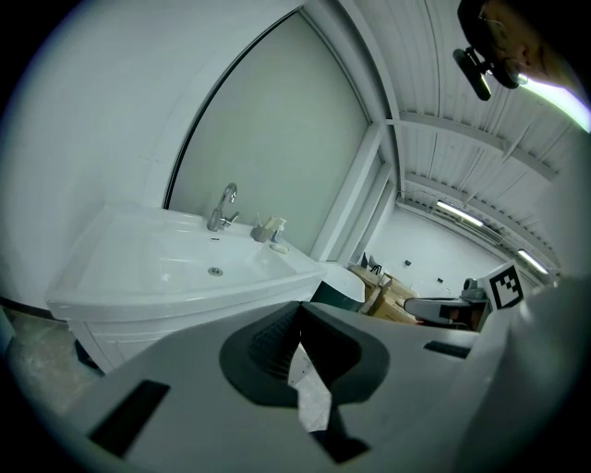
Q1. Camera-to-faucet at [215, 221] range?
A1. 63.3 cm or so.

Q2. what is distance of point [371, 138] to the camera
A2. 147.9 cm from the camera.

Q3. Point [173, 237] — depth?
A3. Close to 47.1 cm.

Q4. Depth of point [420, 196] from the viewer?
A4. The depth is 313.3 cm.

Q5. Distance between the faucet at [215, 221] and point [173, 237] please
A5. Close to 21.4 cm.

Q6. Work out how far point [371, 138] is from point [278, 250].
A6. That's roughly 184.7 cm.

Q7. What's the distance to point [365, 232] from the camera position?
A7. Roughly 307.9 cm from the viewpoint.

